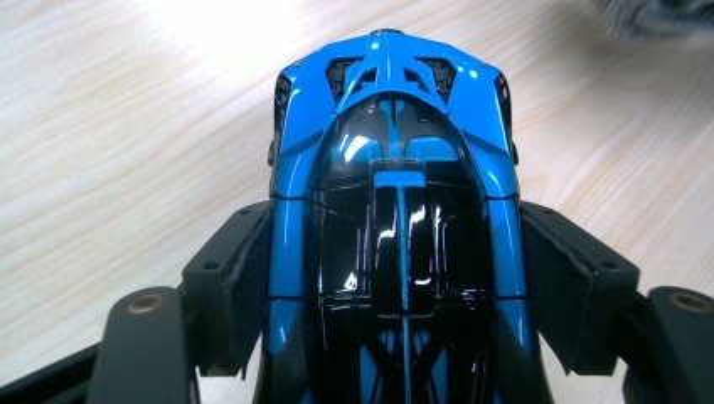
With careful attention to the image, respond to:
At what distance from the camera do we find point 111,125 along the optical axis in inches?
6.97

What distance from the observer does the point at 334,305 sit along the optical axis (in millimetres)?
76

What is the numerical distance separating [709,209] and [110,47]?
1.044 ft

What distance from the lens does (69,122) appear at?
177 millimetres

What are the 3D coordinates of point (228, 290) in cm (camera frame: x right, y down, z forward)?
(-2.2, 1.5, 6.3)

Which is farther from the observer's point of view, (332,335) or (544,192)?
(544,192)

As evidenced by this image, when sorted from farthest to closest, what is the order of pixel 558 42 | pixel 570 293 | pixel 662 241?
pixel 558 42
pixel 662 241
pixel 570 293

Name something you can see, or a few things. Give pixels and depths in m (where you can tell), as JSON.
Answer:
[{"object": "cloth", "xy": [657, 17]}, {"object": "table", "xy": [127, 127], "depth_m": 0.177}]

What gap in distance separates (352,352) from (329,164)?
0.042m

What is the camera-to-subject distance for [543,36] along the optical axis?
0.219 meters

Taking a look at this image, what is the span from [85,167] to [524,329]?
19.0 cm

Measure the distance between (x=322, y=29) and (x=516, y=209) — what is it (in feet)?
0.567

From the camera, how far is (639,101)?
0.202 meters

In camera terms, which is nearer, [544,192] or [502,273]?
[502,273]

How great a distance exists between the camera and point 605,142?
190 millimetres

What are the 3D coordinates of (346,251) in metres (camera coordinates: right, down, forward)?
(-0.002, 0.011, 0.080)

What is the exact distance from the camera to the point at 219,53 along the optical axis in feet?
0.654

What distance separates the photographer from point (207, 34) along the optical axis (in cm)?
20.4
